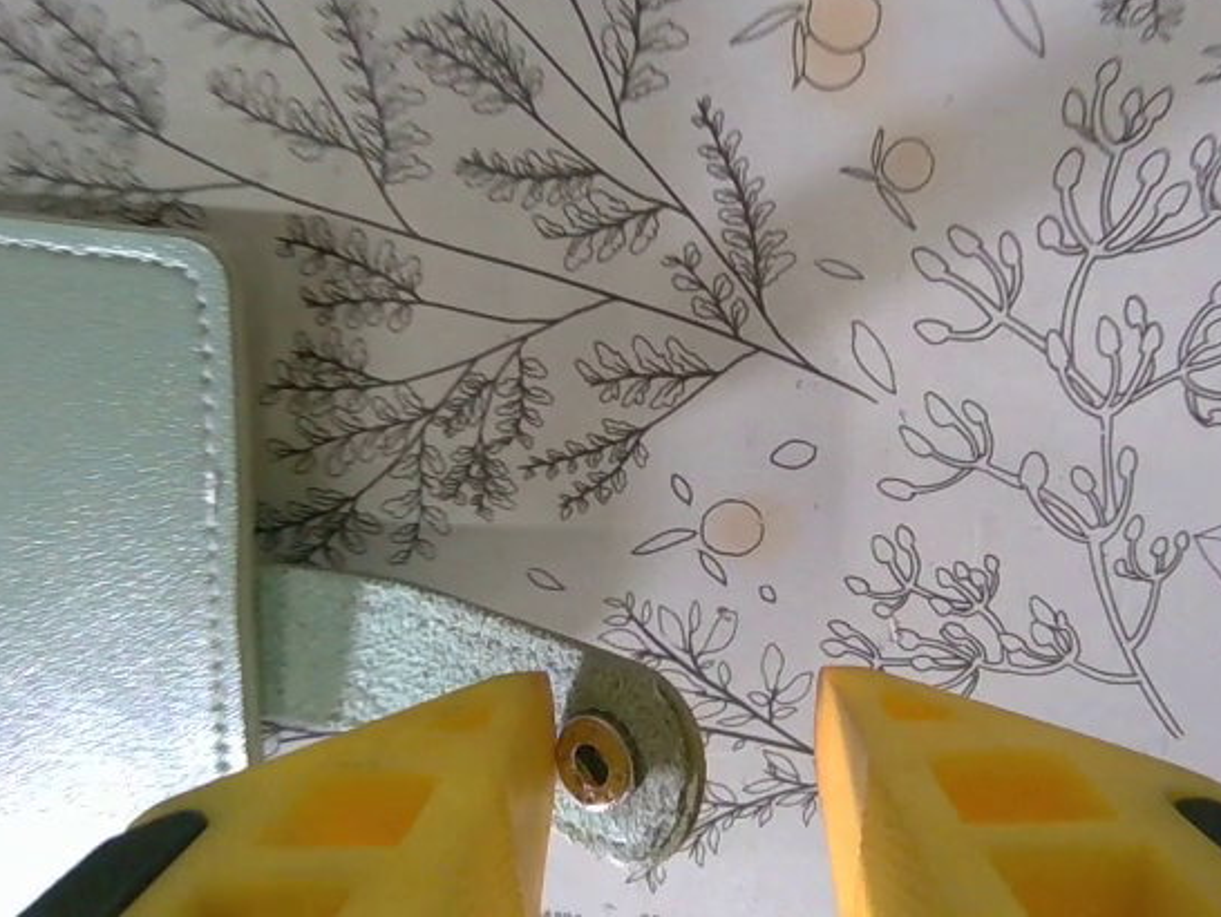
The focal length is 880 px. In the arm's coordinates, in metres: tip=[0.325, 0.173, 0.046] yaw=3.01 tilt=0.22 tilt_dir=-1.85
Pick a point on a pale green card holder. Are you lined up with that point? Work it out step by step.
Pale green card holder: pixel (101, 593)
Going straight down, the gripper lands at: (677, 574)
Offset right in the picture: about -0.079 m
Offset up in the picture: about 0.002 m
Picture right, in the arm's axes = (cos(yaw), sin(yaw)) = (cos(3.01), sin(3.01)) = (-0.991, 0.131)
Picture up, in the arm's axes = (-sin(yaw), cos(yaw)) = (-0.131, -0.991)
Move = offset right * picture right + offset up * picture up = -0.079 * (-0.991, 0.131) + 0.002 * (-0.131, -0.991) = (0.078, -0.012) m
Goal = tip + move = (0.325, 0.173) + (0.078, -0.012) = (0.403, 0.161) m
Length of the move = sqrt(0.078^2 + (-0.012)^2) = 0.079 m
Lined up (within 0.02 m)? 0.079 >= 0.02, so no
